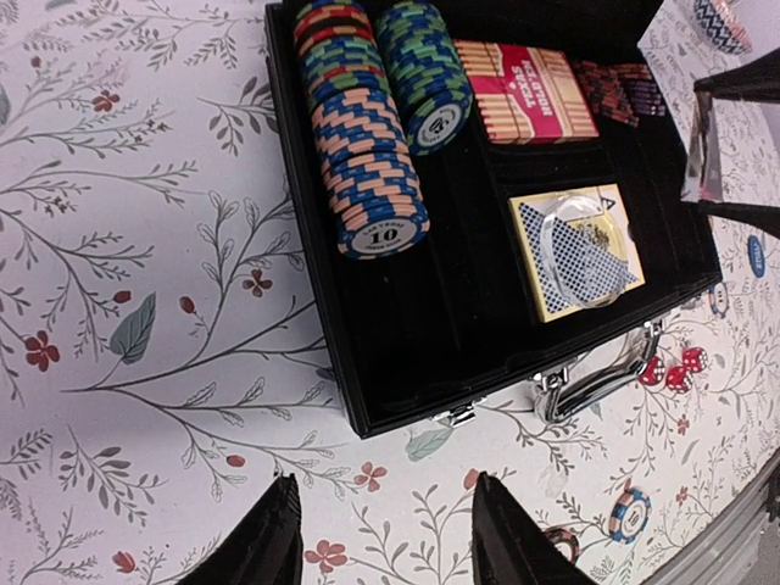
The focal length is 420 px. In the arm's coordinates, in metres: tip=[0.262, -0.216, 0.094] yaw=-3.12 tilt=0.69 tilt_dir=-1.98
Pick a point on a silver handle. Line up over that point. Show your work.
Silver handle: pixel (591, 389)
Spot straight below the gripper: (322, 433)
Gap right in the image ≈ 0.156 m
Gap up in the image ≈ 0.013 m
Image right, in the arm's axes = (cos(yaw), sin(yaw)) = (cos(-3.12), sin(-3.12)) = (-1.000, -0.022)
Image up, in the arm's axes = (-sin(yaw), cos(yaw)) = (0.022, -1.000)
Move = gap right × image right + gap up × image up = 0.156 × (-1.000, -0.022) + 0.013 × (0.022, -1.000) = (-0.156, -0.016) m
Target = tip + move = (0.262, -0.216) + (-0.156, -0.016) = (0.106, -0.232) m
Distance to move = √((-0.156)² + (-0.016)²) = 0.157 m
Lined up before the move (within 0.02 m)? 0.157 ≥ 0.02, so no
